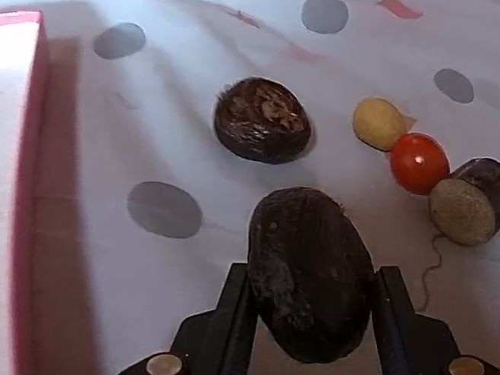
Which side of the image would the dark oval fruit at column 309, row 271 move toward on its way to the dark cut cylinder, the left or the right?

right

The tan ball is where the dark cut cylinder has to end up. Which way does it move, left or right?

left

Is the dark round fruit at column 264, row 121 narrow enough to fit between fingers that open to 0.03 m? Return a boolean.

False

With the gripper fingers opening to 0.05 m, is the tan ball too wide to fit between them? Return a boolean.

False

